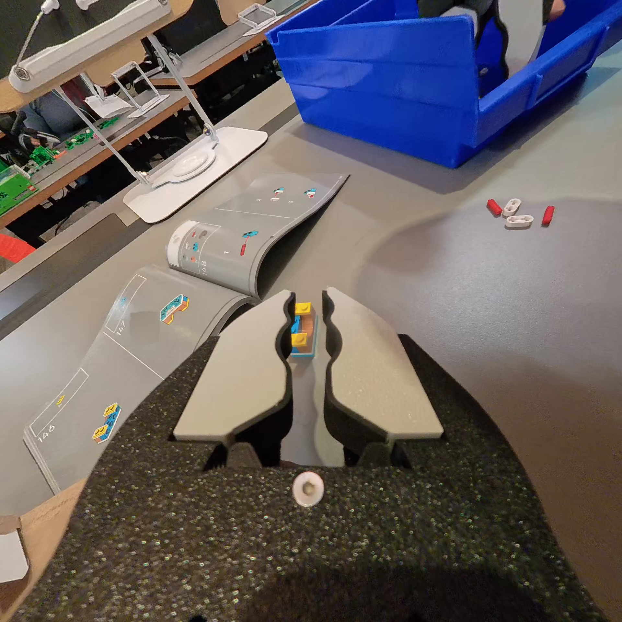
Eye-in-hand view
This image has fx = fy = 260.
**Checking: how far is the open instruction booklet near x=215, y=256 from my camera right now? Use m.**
0.228

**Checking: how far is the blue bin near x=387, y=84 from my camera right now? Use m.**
0.229

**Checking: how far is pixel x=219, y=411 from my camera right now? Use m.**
0.068

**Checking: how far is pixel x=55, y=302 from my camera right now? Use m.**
0.319

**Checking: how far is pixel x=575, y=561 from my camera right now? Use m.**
0.099

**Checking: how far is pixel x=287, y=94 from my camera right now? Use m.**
0.486

